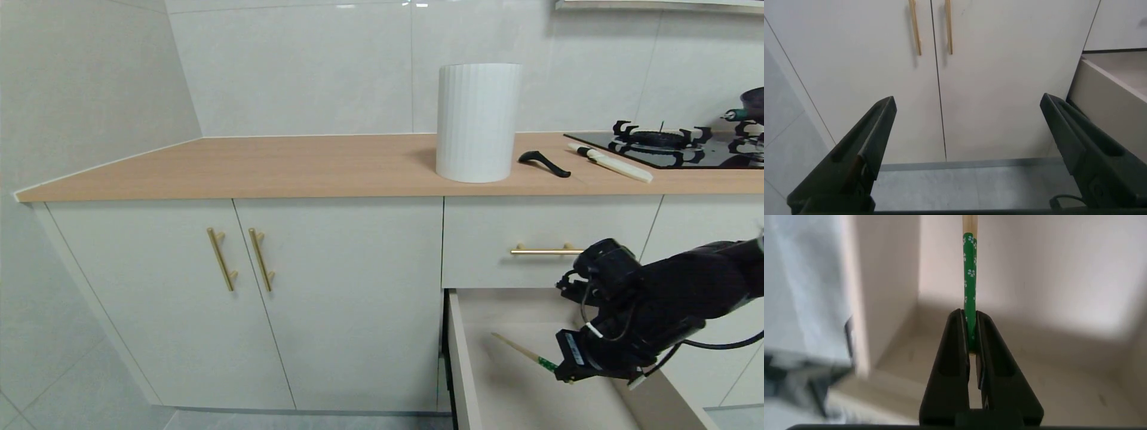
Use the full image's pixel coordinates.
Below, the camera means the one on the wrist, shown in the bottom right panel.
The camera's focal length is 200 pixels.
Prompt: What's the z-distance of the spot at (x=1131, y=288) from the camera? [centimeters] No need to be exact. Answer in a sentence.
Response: In this image, the depth of the spot at (x=1131, y=288) is roughly 23 cm.

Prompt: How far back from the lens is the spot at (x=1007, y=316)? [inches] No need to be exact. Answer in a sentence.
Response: Looking through the camera, the spot at (x=1007, y=316) is about 11 in away.

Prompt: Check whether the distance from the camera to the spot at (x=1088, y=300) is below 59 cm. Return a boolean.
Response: true

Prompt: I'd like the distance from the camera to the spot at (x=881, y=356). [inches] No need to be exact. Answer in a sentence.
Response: From the lens, the spot at (x=881, y=356) is about 10 in away.

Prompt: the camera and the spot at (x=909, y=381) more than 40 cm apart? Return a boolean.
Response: false

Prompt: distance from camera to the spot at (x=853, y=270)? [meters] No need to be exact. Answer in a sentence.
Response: The distance between the lens and the spot at (x=853, y=270) is 0.18 m.

